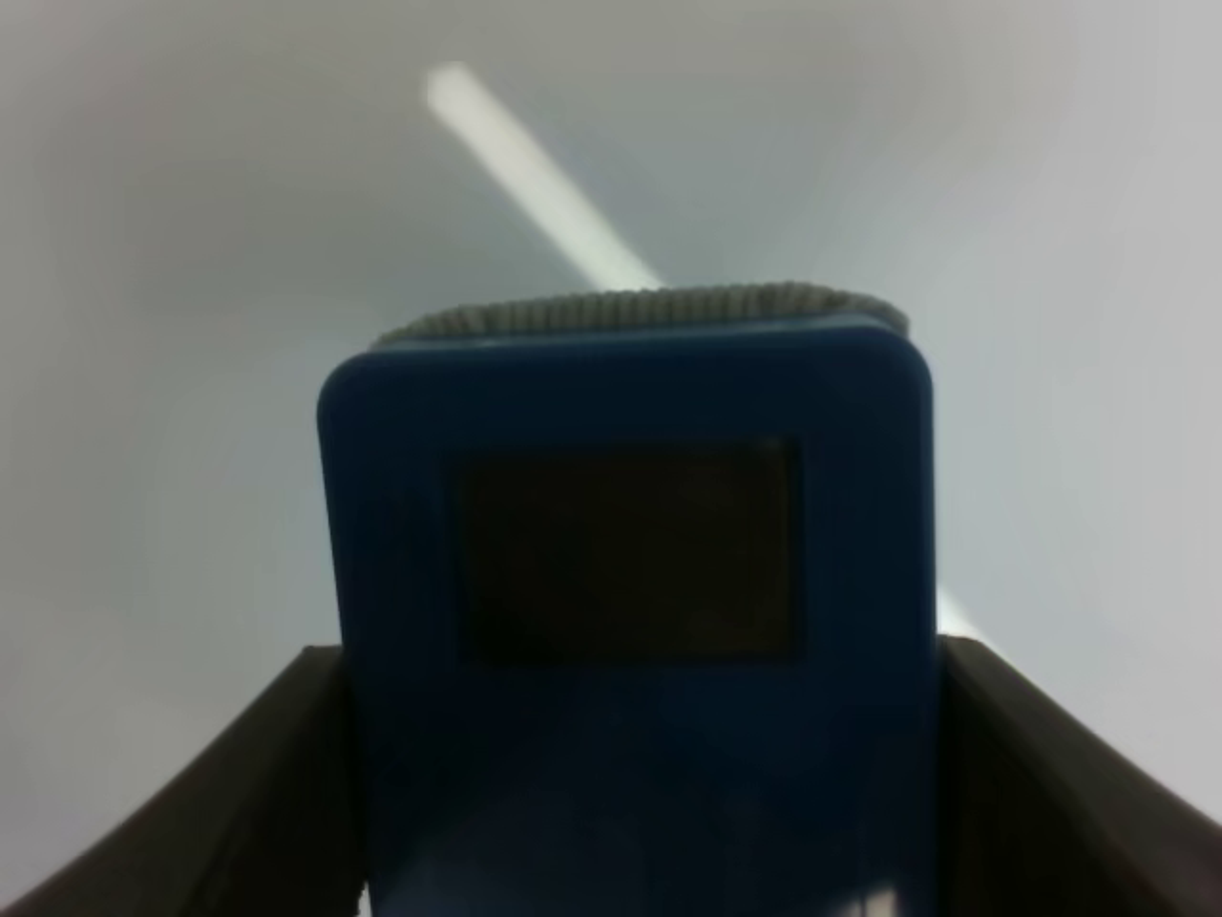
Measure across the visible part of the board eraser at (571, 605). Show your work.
Physical size: about 5.2 cm
Endpoints: (340, 610), (932, 599)
Size in pixels = sqrt((932 - 340)^2 + (610 - 599)^2) = 592 px
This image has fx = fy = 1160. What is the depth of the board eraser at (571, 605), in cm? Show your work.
Depth = focal length * physical size / size in pixels = 1160 * 5.2 / 592 = 10.2 cm
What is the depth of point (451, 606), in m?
0.102
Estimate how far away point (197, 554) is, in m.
0.199
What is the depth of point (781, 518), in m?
0.099
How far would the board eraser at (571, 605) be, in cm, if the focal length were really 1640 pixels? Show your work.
Depth = focal length * physical size / size in pixels = 1640 * 5.2 / 592 = 14.4 cm
